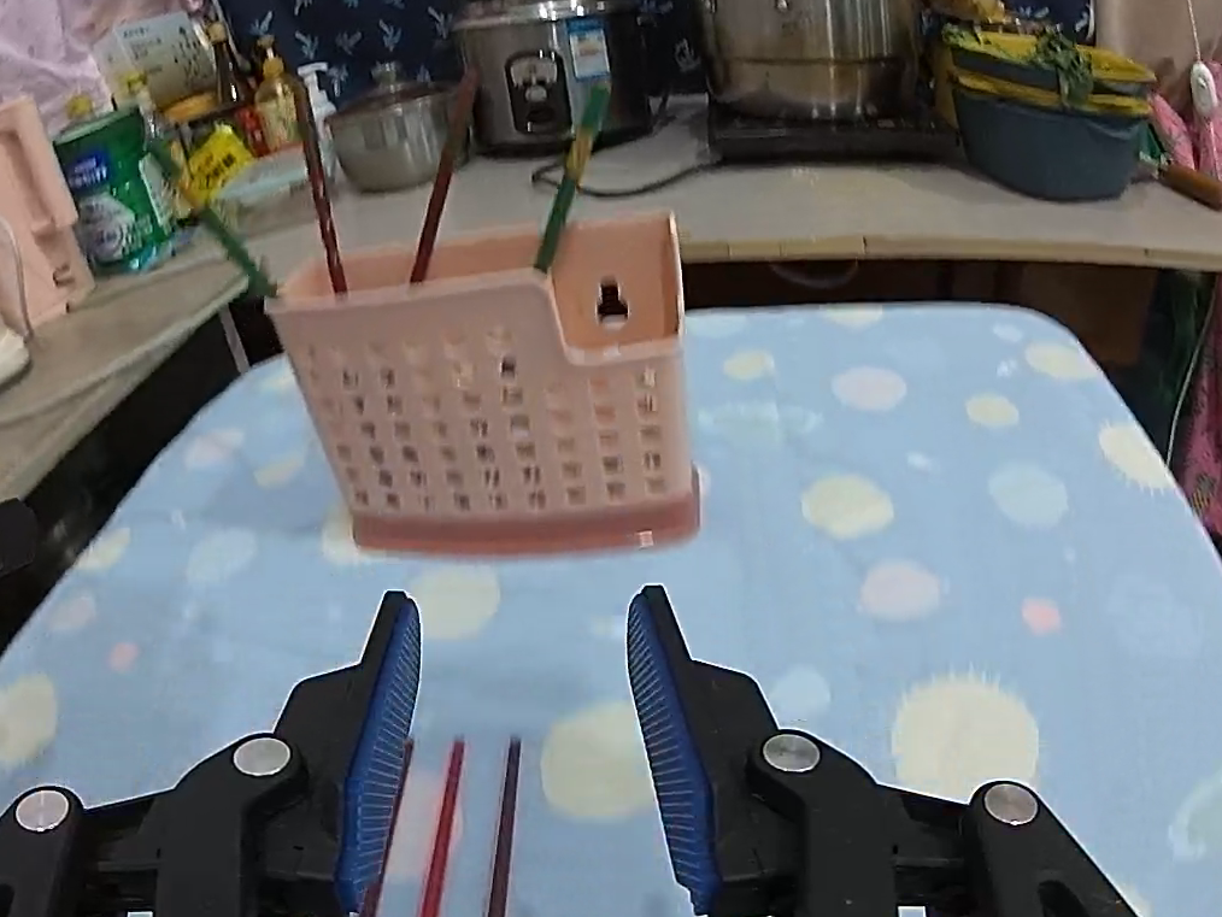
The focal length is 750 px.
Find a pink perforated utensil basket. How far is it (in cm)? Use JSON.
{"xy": [494, 406], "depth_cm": 32.9}
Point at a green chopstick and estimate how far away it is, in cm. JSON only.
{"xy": [548, 242], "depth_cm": 33.3}
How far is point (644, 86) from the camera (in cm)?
89.9
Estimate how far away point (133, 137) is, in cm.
78.2
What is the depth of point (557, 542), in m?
0.367
